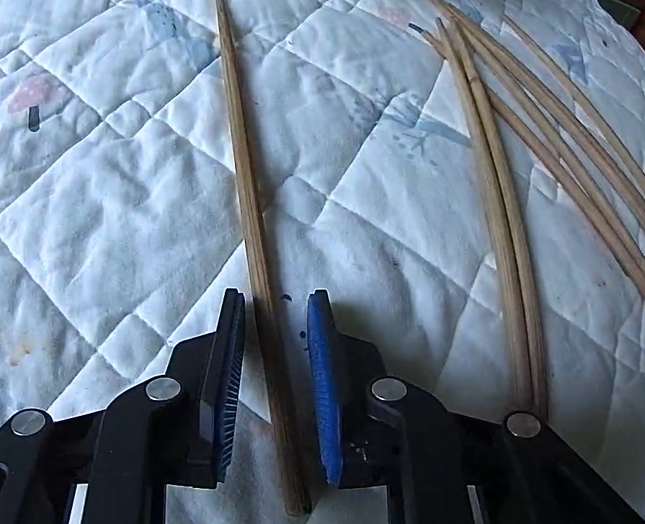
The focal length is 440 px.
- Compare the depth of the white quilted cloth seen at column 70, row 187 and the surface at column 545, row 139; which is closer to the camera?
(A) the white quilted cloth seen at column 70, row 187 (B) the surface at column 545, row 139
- (A) the white quilted cloth seen at column 70, row 187
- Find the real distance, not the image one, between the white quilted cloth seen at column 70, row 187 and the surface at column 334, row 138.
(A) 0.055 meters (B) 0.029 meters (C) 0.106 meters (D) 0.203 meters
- (C) 0.106 meters
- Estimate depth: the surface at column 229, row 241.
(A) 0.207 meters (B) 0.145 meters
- (B) 0.145 meters
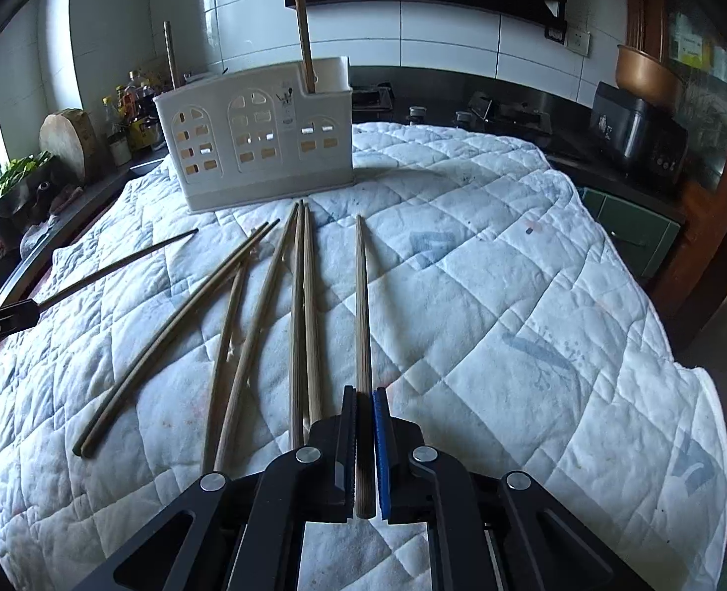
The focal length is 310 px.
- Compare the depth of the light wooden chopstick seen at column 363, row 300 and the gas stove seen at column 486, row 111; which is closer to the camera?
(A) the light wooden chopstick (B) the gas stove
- (A) the light wooden chopstick
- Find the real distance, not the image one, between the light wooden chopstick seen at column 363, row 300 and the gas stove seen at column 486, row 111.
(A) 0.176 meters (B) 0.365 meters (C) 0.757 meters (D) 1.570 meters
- (C) 0.757 meters
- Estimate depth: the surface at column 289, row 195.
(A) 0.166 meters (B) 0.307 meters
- (B) 0.307 meters
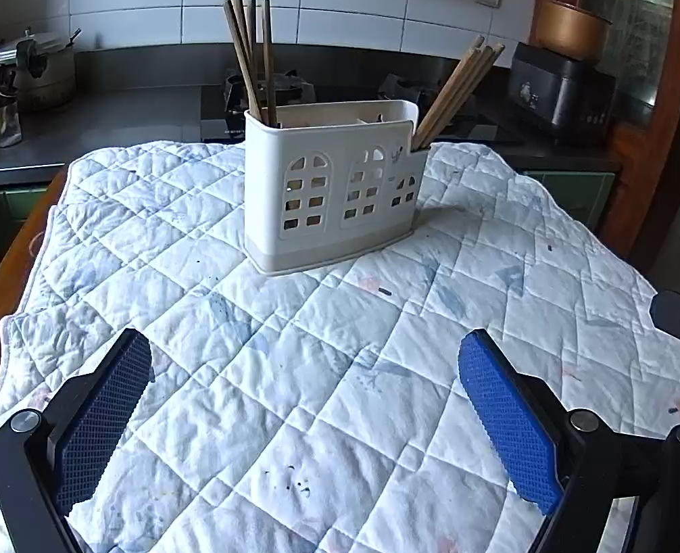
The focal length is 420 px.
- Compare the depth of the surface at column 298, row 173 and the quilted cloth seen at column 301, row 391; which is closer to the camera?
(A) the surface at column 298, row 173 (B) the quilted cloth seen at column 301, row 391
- (B) the quilted cloth seen at column 301, row 391
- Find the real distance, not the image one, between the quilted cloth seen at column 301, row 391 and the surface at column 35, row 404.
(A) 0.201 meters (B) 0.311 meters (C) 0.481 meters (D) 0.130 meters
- (A) 0.201 meters
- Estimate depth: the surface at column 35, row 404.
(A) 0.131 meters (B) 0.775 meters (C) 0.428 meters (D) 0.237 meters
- (D) 0.237 meters
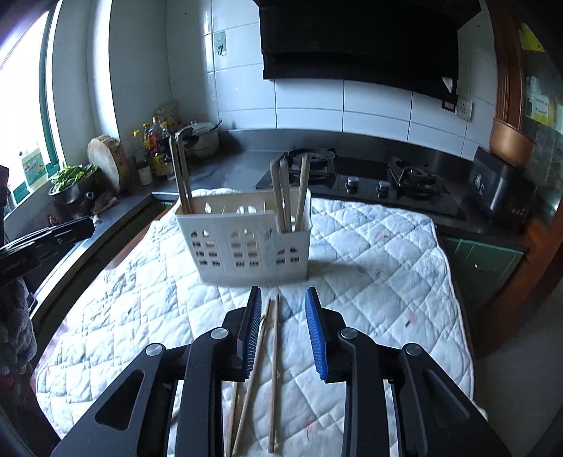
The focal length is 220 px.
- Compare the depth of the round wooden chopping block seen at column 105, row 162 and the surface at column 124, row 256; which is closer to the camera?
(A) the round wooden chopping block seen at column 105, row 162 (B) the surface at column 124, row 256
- (B) the surface at column 124, row 256
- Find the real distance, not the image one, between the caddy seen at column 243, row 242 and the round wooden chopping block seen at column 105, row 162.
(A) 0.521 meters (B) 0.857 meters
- (B) 0.857 meters
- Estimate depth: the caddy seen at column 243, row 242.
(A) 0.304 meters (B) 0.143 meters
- (A) 0.304 meters
